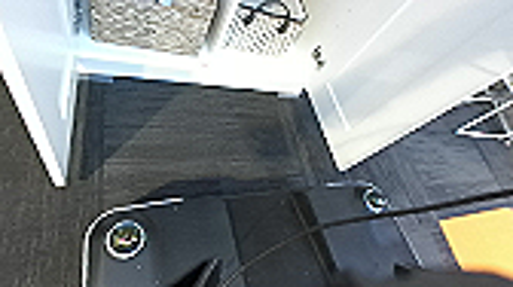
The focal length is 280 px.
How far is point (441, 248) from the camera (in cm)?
107.0
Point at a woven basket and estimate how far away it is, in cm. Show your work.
Position in the image: (148, 22)
Edges: (93, 27), (206, 27)
Size in the image = 206 - 93 = 113 px
True size ≈ 30.3 cm
Distance from the camera = focal length · true size / size in the image = 280 · 30.3 / 113 = 75.1 cm
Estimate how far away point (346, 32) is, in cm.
91.8
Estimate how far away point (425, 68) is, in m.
0.70
